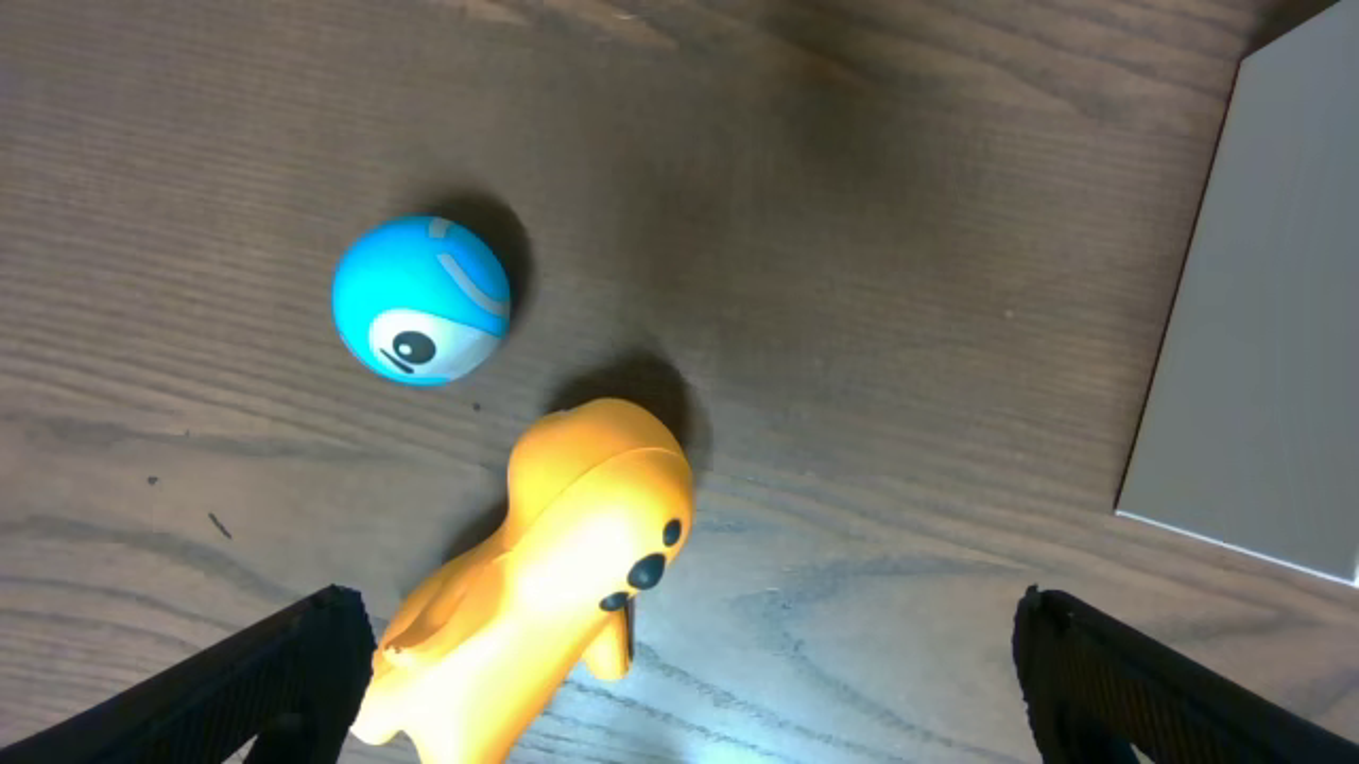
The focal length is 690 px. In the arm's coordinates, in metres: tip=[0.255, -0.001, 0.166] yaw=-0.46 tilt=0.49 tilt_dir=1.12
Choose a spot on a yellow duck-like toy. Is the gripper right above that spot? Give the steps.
Yellow duck-like toy: pixel (517, 614)
Spot straight below the gripper: (685, 501)
Offset right in the image: about -0.051 m
Offset up in the image: about -0.034 m
Image right, in the arm's axes = (cos(yaw), sin(yaw)) = (cos(-0.46), sin(-0.46)) = (0.896, -0.444)
Image up, in the arm's axes = (-sin(yaw), cos(yaw)) = (0.444, 0.896)
Move = offset right * image right + offset up * image up = -0.051 * (0.896, -0.444) + (-0.034) * (0.444, 0.896) = (-0.061, -0.008) m
New position = tip + move = (0.255, -0.001) + (-0.061, -0.008) = (0.194, -0.009) m
Distance to move = sqrt((-0.061)^2 + (-0.008)^2) = 0.062 m
Lined up (within 0.02 m)? 0.062 >= 0.02, so no
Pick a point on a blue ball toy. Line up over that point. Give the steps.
Blue ball toy: pixel (421, 285)
Spot straight below the gripper: (685, 501)
Offset right in the image: about -0.085 m
Offset up in the image: about 0.067 m
Image right, in the arm's axes = (cos(yaw), sin(yaw)) = (cos(-0.46), sin(-0.46)) = (0.896, -0.444)
Image up, in the arm's axes = (-sin(yaw), cos(yaw)) = (0.444, 0.896)
Move = offset right * image right + offset up * image up = -0.085 * (0.896, -0.444) + 0.067 * (0.444, 0.896) = (-0.046, 0.098) m
New position = tip + move = (0.255, -0.001) + (-0.046, 0.098) = (0.209, 0.097) m
Distance to move = sqrt((-0.046)^2 + 0.098^2) = 0.108 m
Lined up to begin with (within 0.02 m)? 0.108 >= 0.02, so no
